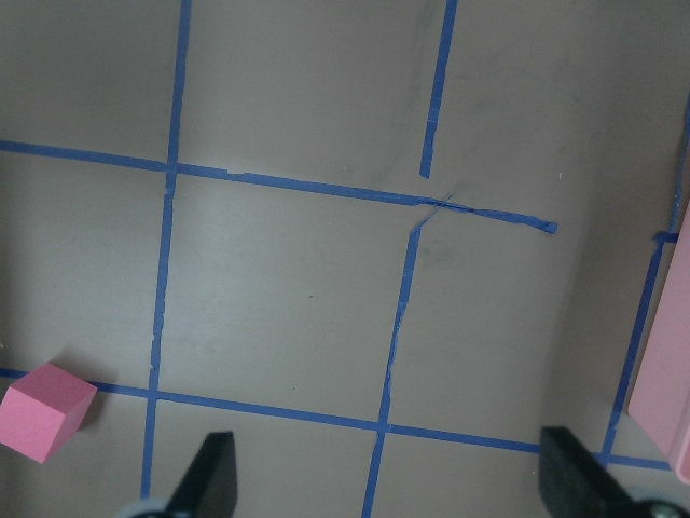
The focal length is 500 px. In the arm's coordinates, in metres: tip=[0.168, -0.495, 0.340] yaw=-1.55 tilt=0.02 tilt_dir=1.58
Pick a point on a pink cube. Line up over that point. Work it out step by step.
Pink cube: at (44, 407)
Where the gripper would land: (368, 283)
Offset right in the image ~ -0.301 m
Offset up in the image ~ -0.103 m
Image right, in the arm's axes = (cos(yaw), sin(yaw)) = (cos(-1.55), sin(-1.55)) = (0.021, -1.000)
Image up, in the arm's axes = (-sin(yaw), cos(yaw)) = (1.000, 0.021)
Move = offset right * image right + offset up * image up = -0.301 * (0.021, -1.000) + (-0.103) * (1.000, 0.021) = (-0.109, 0.299) m
Goal = tip + move = (0.168, -0.495) + (-0.109, 0.299) = (0.059, -0.196) m
Distance to move = sqrt((-0.109)**2 + 0.299**2) = 0.318 m
Lined up already (within 0.02 m)? 0.318 >= 0.02, so no
